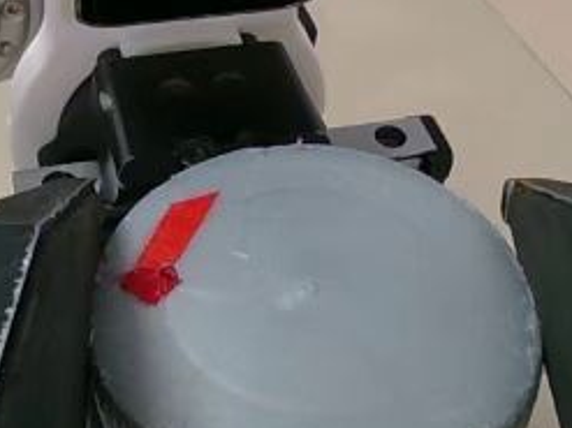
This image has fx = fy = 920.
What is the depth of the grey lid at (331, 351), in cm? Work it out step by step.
Actual span ≈ 4.3 cm
Edges: (96, 351), (538, 351)
Span in pixels = 538 − 96 = 442 px
Depth = focal length × actual span / span in pixels = 920 × 4.3 / 442 = 9.0 cm
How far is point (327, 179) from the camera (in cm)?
10.7
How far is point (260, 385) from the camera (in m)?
0.085
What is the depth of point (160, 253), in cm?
9.8
